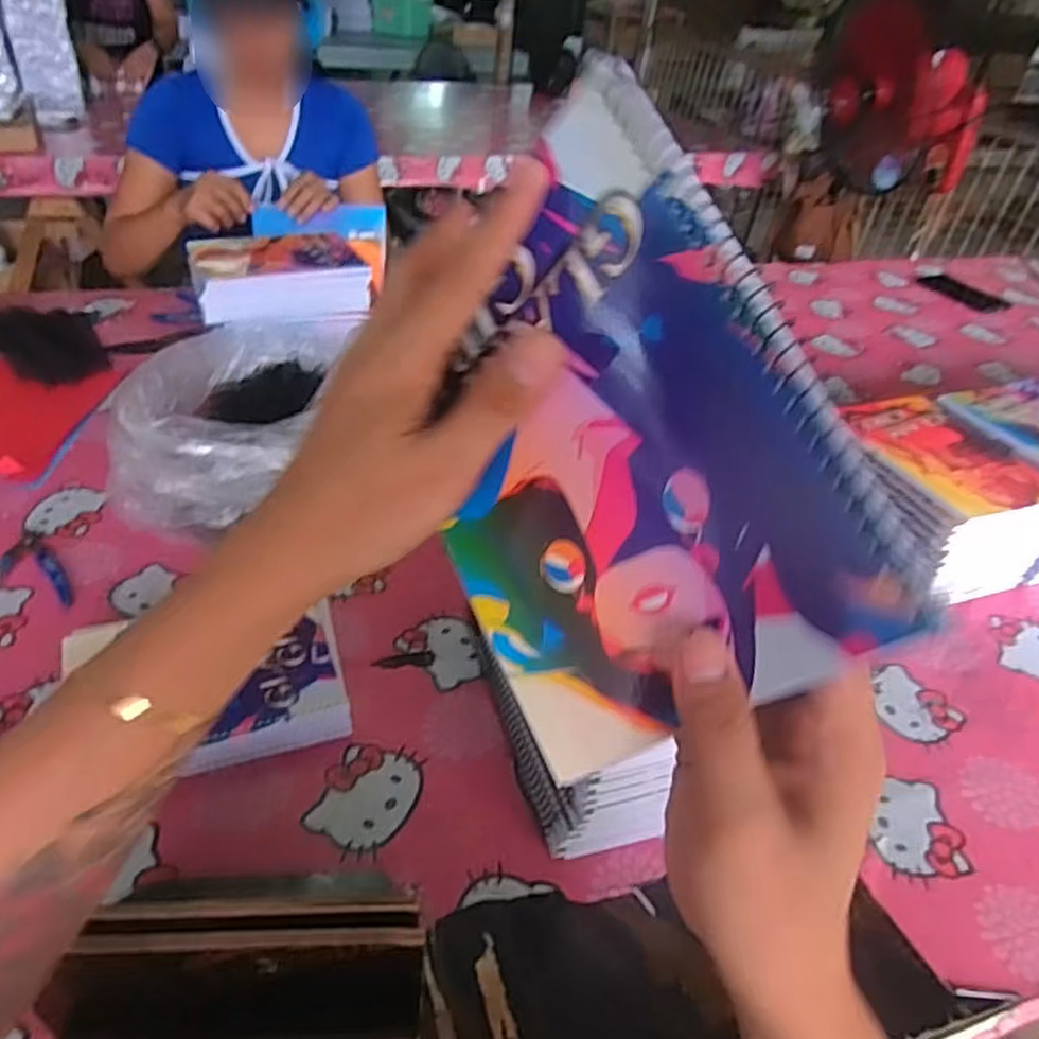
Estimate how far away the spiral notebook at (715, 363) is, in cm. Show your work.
Edges: (582, 68), (920, 636)
Real size ≈ 22.6 cm
Apparent size = √((920 - 582)² + (636 - 68)²) = 661 px
Focal length ≈ 750 px
Depth = focal length × real size / apparent size = 750 × 22.6 / 661 = 25.6 cm
